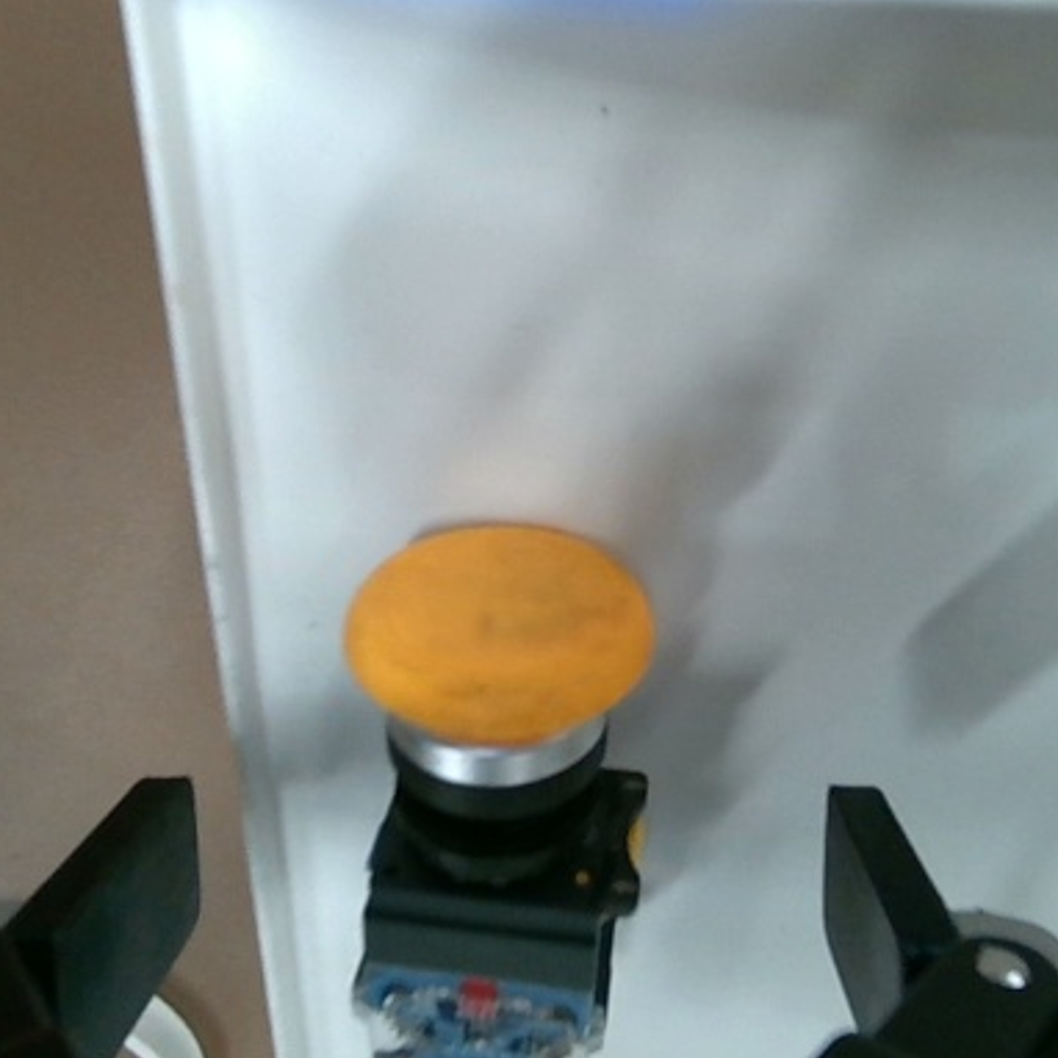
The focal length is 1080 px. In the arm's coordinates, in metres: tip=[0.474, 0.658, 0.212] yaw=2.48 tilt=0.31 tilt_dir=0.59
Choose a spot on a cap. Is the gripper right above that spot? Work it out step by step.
Cap: at (502, 630)
Where the gripper would land: (520, 812)
Gap right in the picture ≈ -0.002 m
Gap up in the picture ≈ 0.030 m
Picture right, in the arm's axes = (cos(yaw), sin(yaw)) = (cos(2.48), sin(2.48)) = (-0.789, 0.614)
Picture up, in the arm's axes = (-sin(yaw), cos(yaw)) = (-0.614, -0.789)
Move = gap right × picture right + gap up × picture up = -0.002 × (-0.789, 0.614) + 0.030 × (-0.614, -0.789) = (-0.017, -0.025) m
Goal = tip + move = (0.474, 0.658) + (-0.017, -0.025) = (0.457, 0.633) m
Length of the move = √((-0.017)² + (-0.025)²) = 0.030 m
Lined up (within 0.02 m)? 0.030 ≥ 0.02, so no
